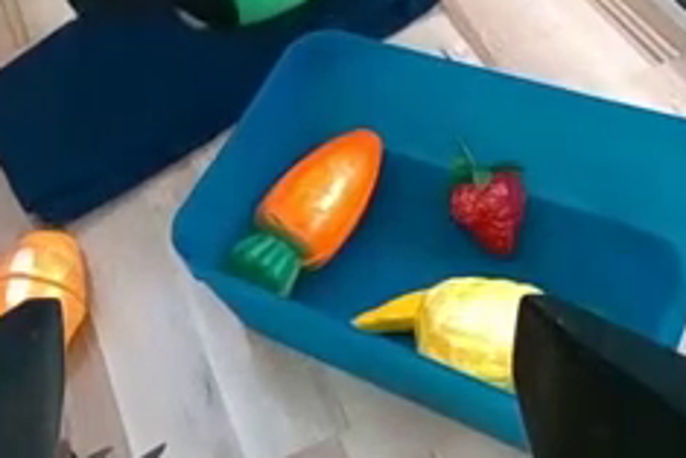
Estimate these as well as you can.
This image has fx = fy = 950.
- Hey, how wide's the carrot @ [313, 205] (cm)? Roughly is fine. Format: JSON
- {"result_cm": 4}
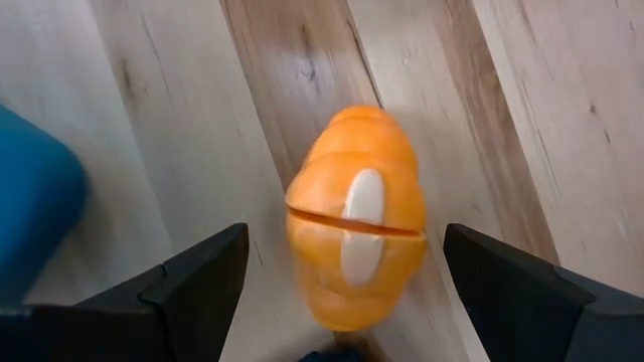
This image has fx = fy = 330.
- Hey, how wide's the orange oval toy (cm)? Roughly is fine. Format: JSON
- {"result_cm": 4}
